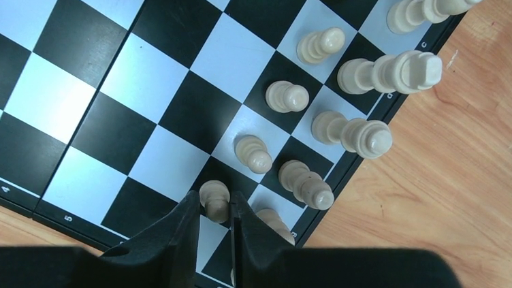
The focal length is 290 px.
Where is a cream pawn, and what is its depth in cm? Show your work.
Pixel: (216, 205)
Edge pixels: (214, 180), (214, 222)
Size in the image = 222 - 180 = 42 px
Real size ≈ 2.2 cm
Depth = focal length * real size / size in the image = 290 * 2.2 / 42 = 15.2 cm
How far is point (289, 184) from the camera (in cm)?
15.1
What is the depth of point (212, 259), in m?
0.170
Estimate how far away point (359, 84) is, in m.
0.141
